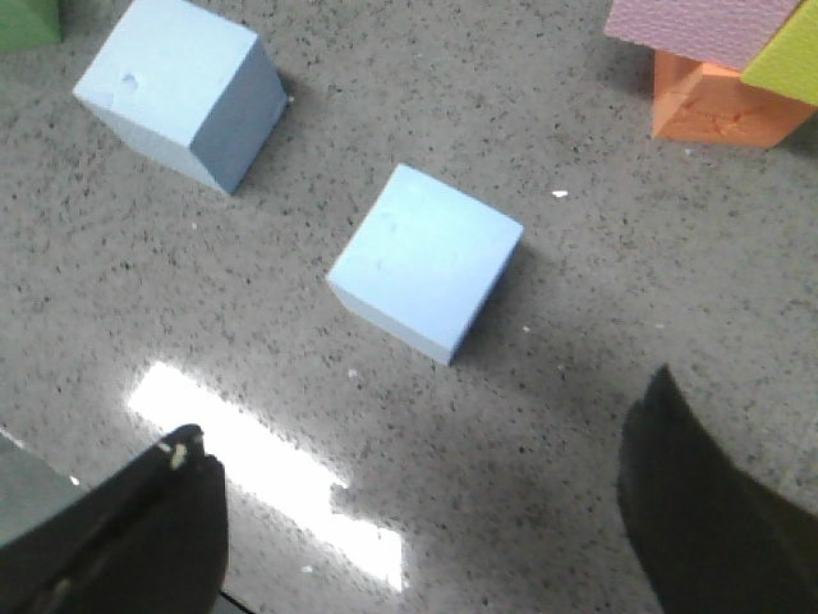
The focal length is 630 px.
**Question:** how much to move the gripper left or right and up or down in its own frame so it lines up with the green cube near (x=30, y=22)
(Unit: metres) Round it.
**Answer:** left by 0.20; up by 0.09

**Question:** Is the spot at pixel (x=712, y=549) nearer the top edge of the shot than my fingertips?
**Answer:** no

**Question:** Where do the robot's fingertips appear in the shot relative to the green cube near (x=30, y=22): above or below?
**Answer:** below

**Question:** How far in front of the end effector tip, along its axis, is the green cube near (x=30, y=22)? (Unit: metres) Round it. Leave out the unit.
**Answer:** 0.25

